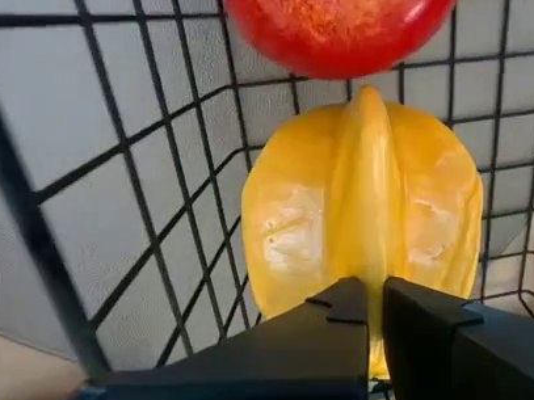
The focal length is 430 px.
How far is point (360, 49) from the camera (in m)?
0.130
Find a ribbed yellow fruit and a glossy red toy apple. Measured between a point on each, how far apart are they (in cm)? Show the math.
Ribbed yellow fruit: pixel (362, 194), depth ≈ 10.7 cm
Glossy red toy apple: pixel (333, 33), depth ≈ 12.4 cm
Offset in the image plane ≈ 4.9 cm
Depth offset = 12.4 - 10.7 = 1.7 cm
Total distance = sqrt(offset in the image plane^2 + depth offset^2) = sqrt(4.9^2 + 1.7^2) = 5.2 cm
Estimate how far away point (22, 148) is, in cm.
18.6
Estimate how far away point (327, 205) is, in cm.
11.8
